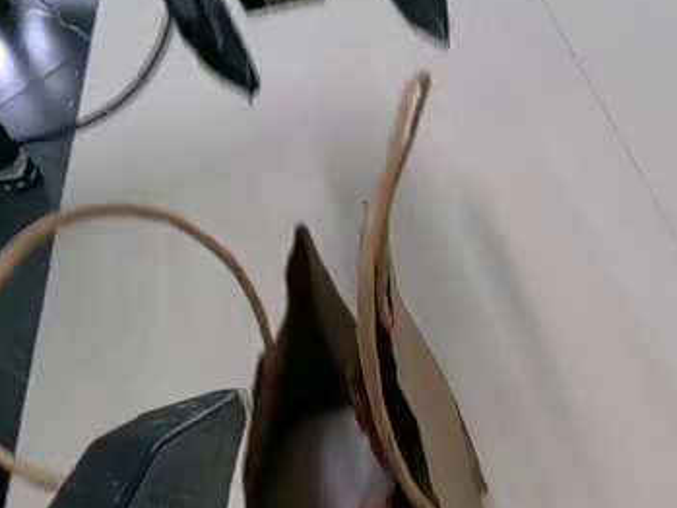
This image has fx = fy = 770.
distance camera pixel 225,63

From the viewpoint of this photo, pixel 225,63 is 32.4 centimetres away.

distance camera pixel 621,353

From the viewpoint of this photo, pixel 621,353 is 39.9 centimetres away.

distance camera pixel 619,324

From the viewpoint of this photo, pixel 619,324 is 41.3 centimetres away.

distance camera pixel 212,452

From the viewpoint of this photo, pixel 212,452 is 9.2 centimetres away.

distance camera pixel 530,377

From the viewpoint of this photo, pixel 530,377 is 39.6 centimetres away.

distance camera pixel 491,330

From the viewpoint of this photo, pixel 491,330 is 42.1 centimetres away.

